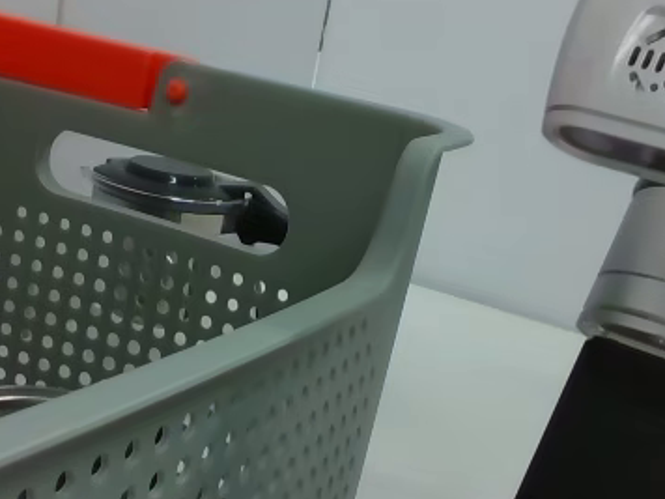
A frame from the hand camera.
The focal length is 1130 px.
I need to know if the spot at column 353, row 12 is closer than 200 centimetres to the camera.
Yep
Say which is more distant from the camera: the spot at column 309, row 255 or the spot at column 329, row 464.
The spot at column 309, row 255
Is the camera closer to the spot at column 36, row 137 than to the spot at column 559, row 262?
Yep
In the actual world, the spot at column 269, row 230 is how far from the spot at column 353, row 12? Round it.
About 40 centimetres
How long would a straight line from the spot at column 36, row 137 to the spot at column 559, row 262 be? Round it.
About 55 centimetres
What is the true 3D distance from the spot at column 329, row 464 to the spot at column 309, row 255? Round it.
About 10 centimetres
What is the depth value of the spot at column 30, row 399? Round it.
About 34 centimetres
Camera distance of the spot at column 269, row 230? Round it.
About 59 centimetres
